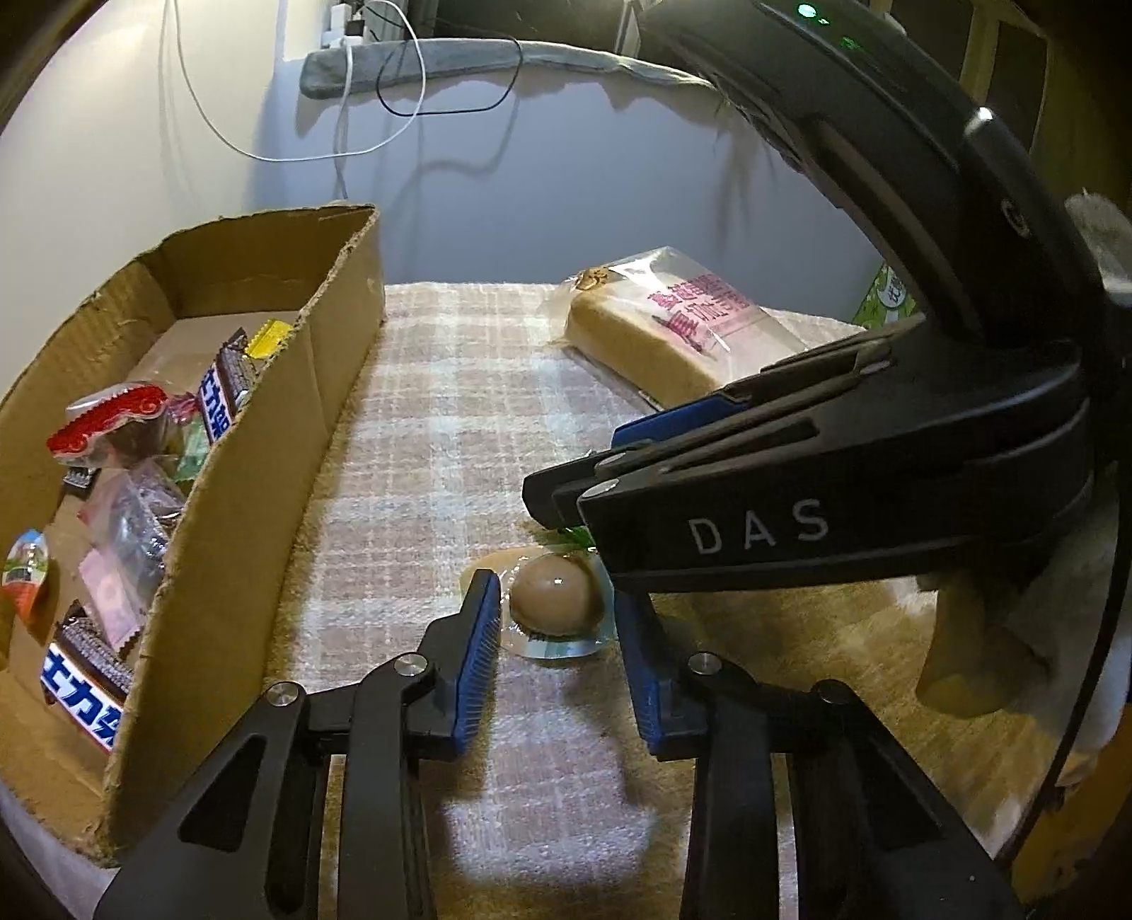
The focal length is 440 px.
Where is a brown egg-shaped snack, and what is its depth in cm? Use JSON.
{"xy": [556, 595], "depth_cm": 11.9}
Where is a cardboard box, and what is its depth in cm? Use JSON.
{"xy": [276, 266], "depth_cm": 18.5}
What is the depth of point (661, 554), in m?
0.06
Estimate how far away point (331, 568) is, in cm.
12.5
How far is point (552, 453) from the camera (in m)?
0.17
